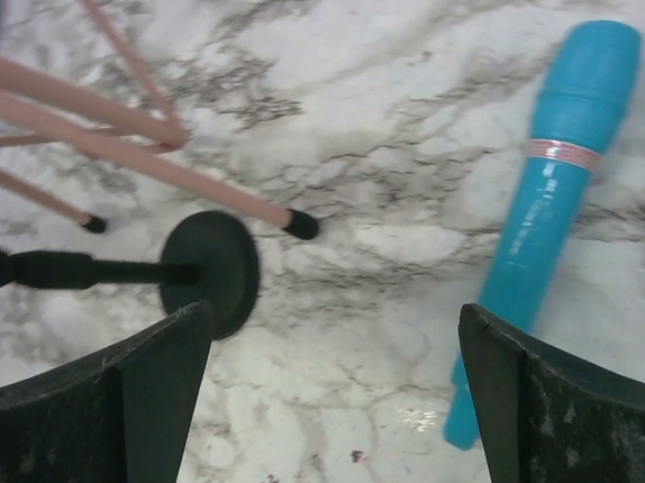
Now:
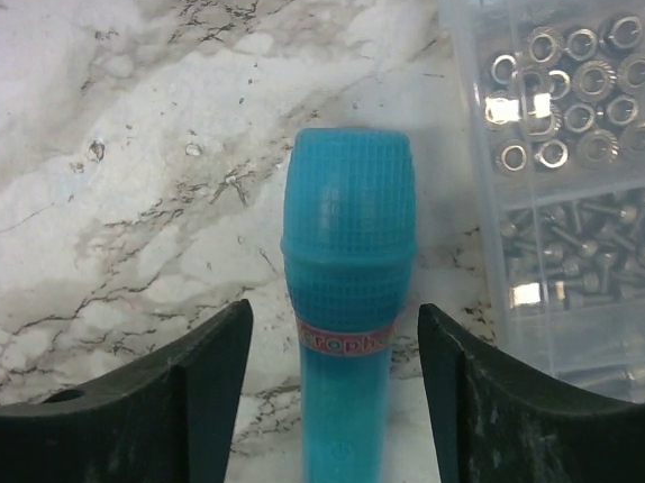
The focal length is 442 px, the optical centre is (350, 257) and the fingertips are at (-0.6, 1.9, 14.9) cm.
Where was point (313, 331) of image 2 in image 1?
[543, 143]
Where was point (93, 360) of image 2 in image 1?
[362, 186]
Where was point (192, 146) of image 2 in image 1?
[486, 58]
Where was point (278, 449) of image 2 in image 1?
[463, 279]
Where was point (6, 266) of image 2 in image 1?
[338, 118]
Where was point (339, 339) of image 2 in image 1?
[561, 147]
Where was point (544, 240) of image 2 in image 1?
out of view
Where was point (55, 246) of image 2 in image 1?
[374, 110]
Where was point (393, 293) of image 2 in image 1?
[606, 127]
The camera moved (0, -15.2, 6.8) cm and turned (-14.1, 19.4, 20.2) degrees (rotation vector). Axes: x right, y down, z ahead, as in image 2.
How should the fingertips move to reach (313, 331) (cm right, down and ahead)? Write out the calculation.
In image 1: (543, 143)
Lens distortion: small
With the camera's turn undone = (543, 143) rotated by (14.1, -19.4, -20.2) degrees = (325, -7)
Parallax in y = -7 - 331 = -338 px
Pixels from centre = -7 - 257 = -264 px
Depth = (focal length * move down - pixels from centre * move ahead) / parallax = (442 * (-15.2) - (-264) * 6.8) / (-338) = (-6718.4 - (-1795.2)) / (-338) = -4923.2 / (-338) = 14.6 cm
Right of the camera = (x - centre x) * depth / focal length = (313 - 350) * 14.6 / 442 = -1.2 cm
Down from the camera = (y - centre y) * depth / focal length = (331 - 257) * 14.6 / 442 = 2.4 cm
From the fingertips = (right, down, depth) - fingertips = (-1.2, 2.4, 14.6) - (-0.6, 1.9, 14.9) = (-0.6, 0.5, -0.3) cm
Is that point where the fingertips would close? yes
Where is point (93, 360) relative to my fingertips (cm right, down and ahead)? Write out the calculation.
In image 1: (362, 186)
Lens distortion: small
With the camera's turn undone = (362, 186) rotated by (14.1, -19.4, -20.2) degrees = (154, 89)
Parallax in y = 89 - 360 = -271 px
Pixels from centre = 89 - 257 = -168 px
Depth = (focal length * move down - pixels from centre * move ahead) / parallax = (442 * (-15.2) - (-168) * 6.8) / (-271) = (-6718.4 - (-1142.4)) / (-271) = -5576 / (-271) = 20.6 cm
Right of the camera: about -12.1 cm
Down from the camera: about 4.9 cm
From the fingertips = (right, down, depth) - fingertips = (-12.1, 4.9, 20.6) - (-0.6, 1.9, 14.9) = (-11.5, 3.0, 5.7) cm
Is that point where the fingertips would close? no
